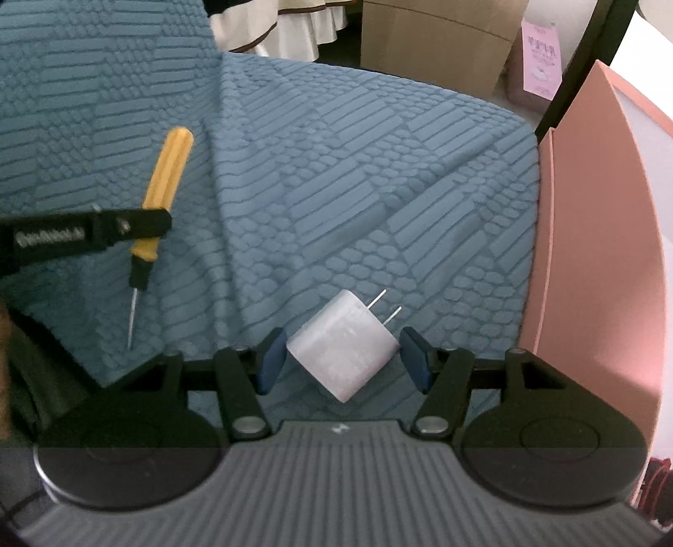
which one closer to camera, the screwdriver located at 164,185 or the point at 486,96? The screwdriver located at 164,185
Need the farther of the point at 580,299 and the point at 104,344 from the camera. The point at 104,344
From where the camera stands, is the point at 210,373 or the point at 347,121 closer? The point at 210,373
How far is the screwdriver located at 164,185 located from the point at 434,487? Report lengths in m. 0.220 meters
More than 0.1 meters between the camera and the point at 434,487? No
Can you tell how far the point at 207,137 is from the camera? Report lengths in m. 0.256 meters
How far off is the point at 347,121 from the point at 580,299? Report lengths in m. 0.228 meters
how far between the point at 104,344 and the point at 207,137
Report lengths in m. 0.204 meters
